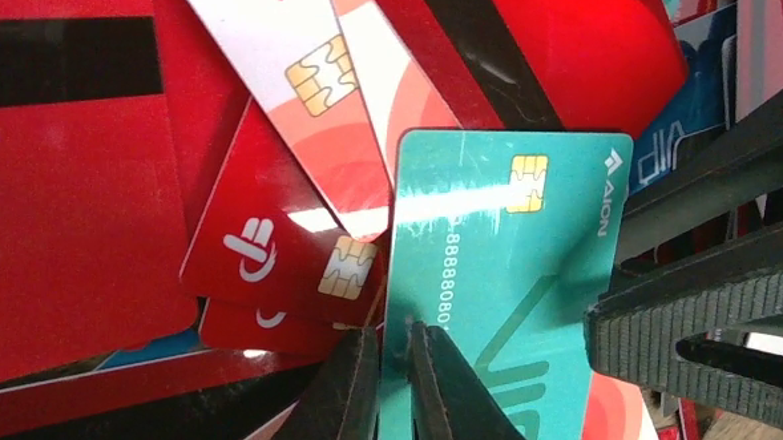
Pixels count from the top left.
> State whether the teal card seen at x=507, y=220 appears to the left or right of the gripper in the photo.
right
> Down or up in the image: which way moves the gripper away from the teal card seen at x=507, y=220?
down
